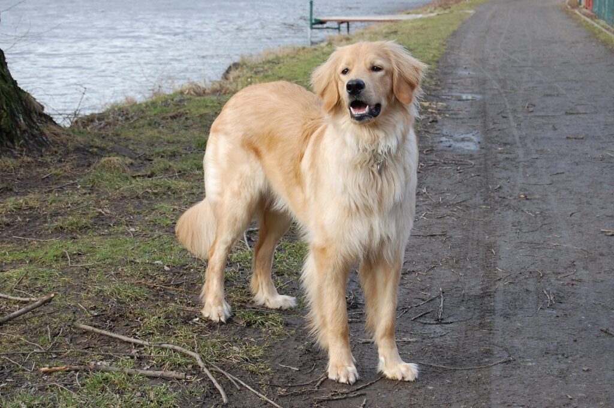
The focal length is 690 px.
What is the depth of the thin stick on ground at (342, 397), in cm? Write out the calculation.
Edges: (314, 400), (365, 394)
True span ≈ 28.6 cm
Span in the image = √((365 - 314)² + (400 - 394)²) = 51 px
Depth = focal length · true span / span in the image = 690 · 28.6 / 51 = 386.9 cm
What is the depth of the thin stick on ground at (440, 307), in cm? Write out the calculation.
Edges: (442, 288), (439, 321)
True span ≈ 23.3 cm
Span in the image = √((442 - 439)² + (321 - 288)²) = 33 px
Depth = focal length · true span / span in the image = 690 · 23.3 / 33 = 487.2 cm
